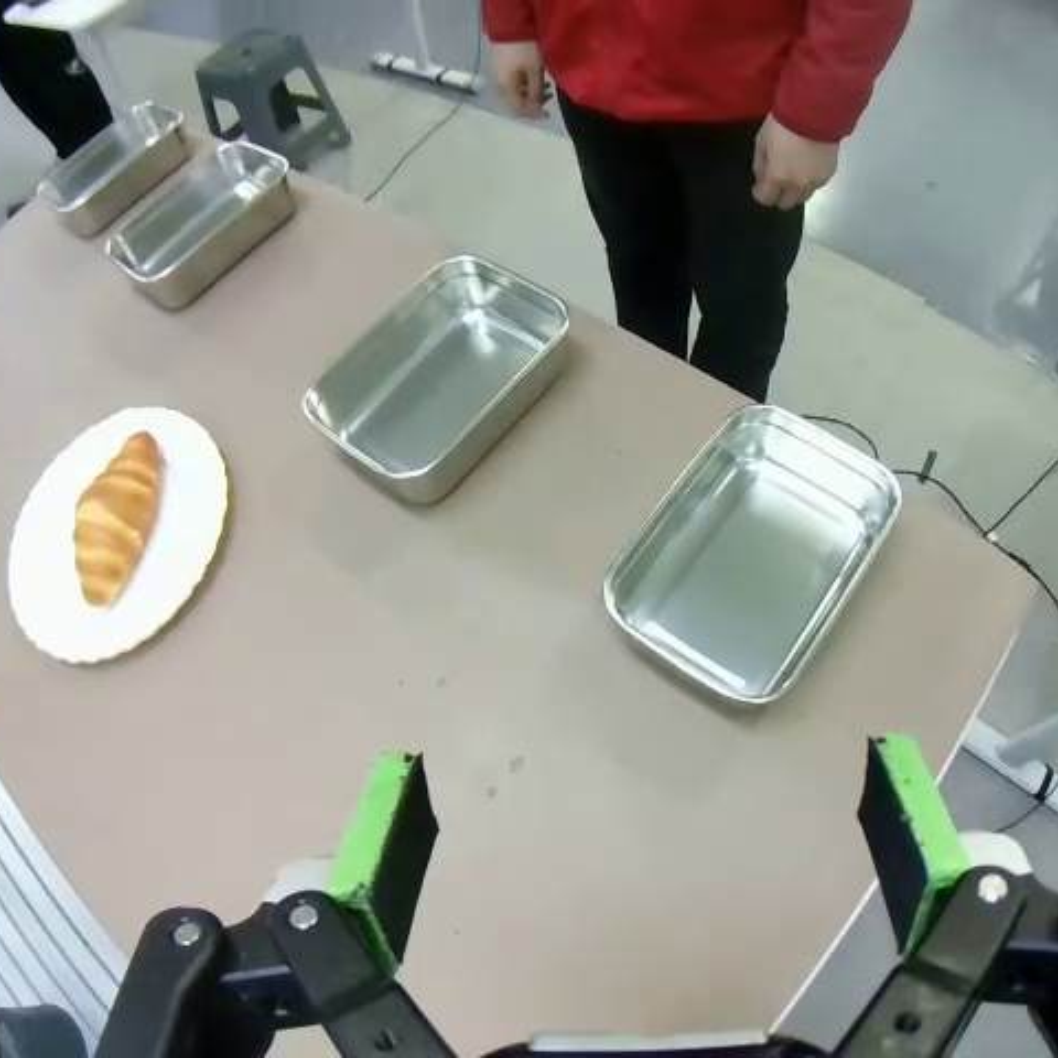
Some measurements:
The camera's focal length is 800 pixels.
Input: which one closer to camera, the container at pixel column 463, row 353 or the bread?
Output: bread
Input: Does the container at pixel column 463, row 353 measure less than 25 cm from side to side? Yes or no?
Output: Yes
